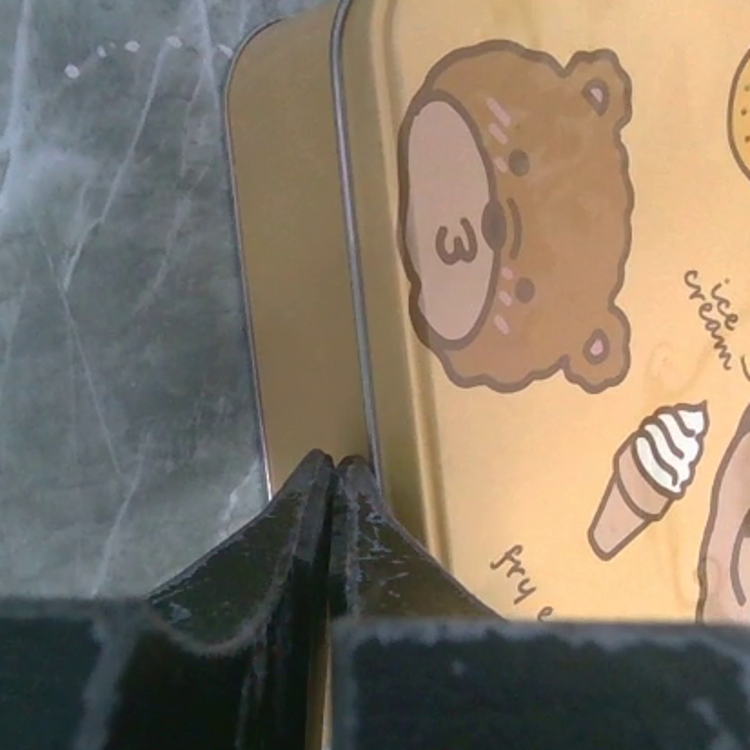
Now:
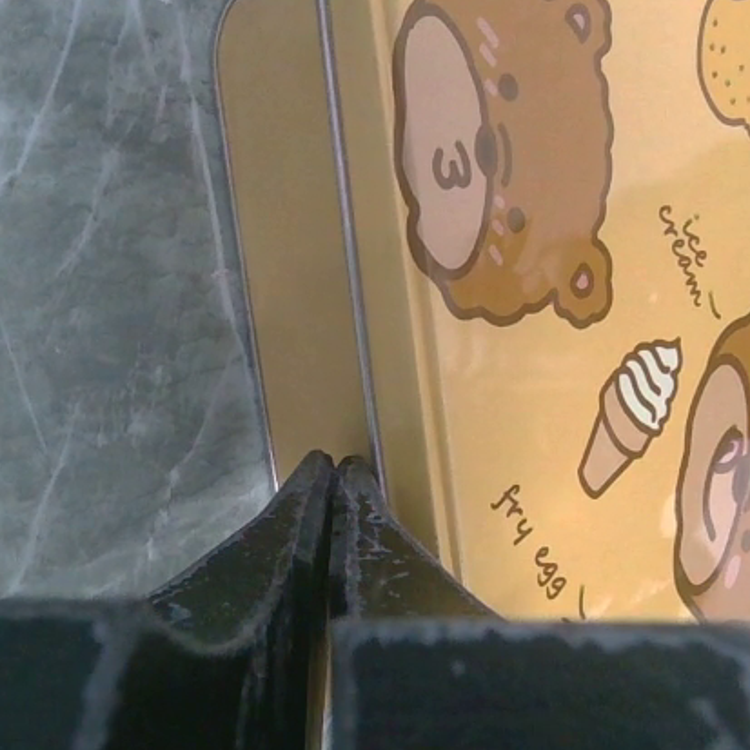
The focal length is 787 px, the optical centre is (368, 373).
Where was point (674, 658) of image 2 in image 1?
on the gripper
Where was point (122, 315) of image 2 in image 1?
[191, 349]
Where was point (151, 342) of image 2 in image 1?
[216, 374]
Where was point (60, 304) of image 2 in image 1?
[136, 340]
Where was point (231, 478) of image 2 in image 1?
hidden
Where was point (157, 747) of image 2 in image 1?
on the gripper
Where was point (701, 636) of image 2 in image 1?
on the gripper
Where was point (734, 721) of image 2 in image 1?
on the gripper
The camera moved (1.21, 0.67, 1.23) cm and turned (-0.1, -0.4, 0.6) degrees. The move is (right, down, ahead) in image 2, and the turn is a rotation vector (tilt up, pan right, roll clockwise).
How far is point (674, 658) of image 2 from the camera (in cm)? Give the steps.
Match in image 1: it moves with the camera, so can't triangulate
Depth: about 3.3 cm
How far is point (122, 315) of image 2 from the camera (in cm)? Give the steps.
Match in image 1: (191, 349)
Lens distortion: small
With the camera's turn undone = (191, 349) rotated by (0.1, 0.4, -0.6) degrees = (197, 349)
Parallax in x = 197 - 122 = 75 px
Pixels from centre = 197 - 368 = -171 px
Depth = (focal length * move right - pixels from centre * move ahead) / parallax = (787 * 1.21 - (-171) * 1.23) / 75 = (952.27 - (-210.33)) / 75 = 1162.6 / 75 = 15.5 cm
